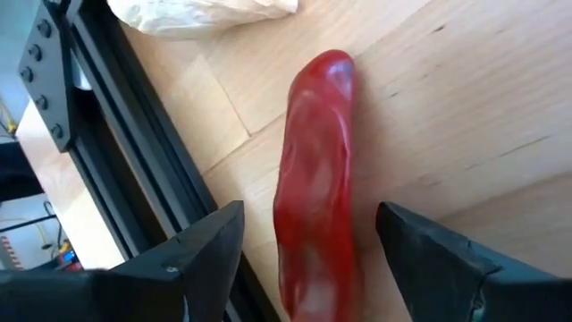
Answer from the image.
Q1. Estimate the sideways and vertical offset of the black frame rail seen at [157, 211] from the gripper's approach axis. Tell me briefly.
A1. The gripper should go 80 mm left and 21 mm down.

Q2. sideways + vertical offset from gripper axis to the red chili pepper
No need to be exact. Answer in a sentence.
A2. The alignment correction needed for the red chili pepper in the gripper's frame is 2 mm left and 14 mm up.

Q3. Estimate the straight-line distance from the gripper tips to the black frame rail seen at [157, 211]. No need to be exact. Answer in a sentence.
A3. The Euclidean distance from the gripper fingertips to the black frame rail is 91 mm.

